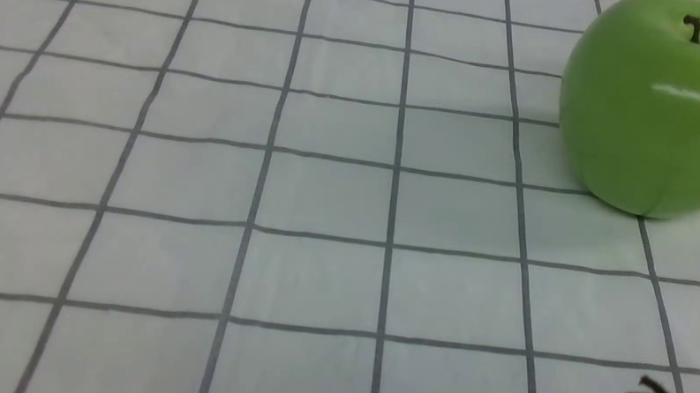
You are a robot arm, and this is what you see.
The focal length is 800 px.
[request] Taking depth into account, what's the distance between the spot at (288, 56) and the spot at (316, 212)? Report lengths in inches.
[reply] 3.7 in.
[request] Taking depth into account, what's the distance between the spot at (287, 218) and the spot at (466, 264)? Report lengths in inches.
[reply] 2.6 in.
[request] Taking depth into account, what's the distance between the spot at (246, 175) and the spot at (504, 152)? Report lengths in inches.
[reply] 4.1 in.
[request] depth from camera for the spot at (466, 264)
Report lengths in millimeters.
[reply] 276 mm.
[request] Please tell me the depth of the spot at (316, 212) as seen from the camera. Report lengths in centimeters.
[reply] 28.7 cm.
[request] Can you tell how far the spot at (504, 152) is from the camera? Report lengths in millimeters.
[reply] 321 mm.
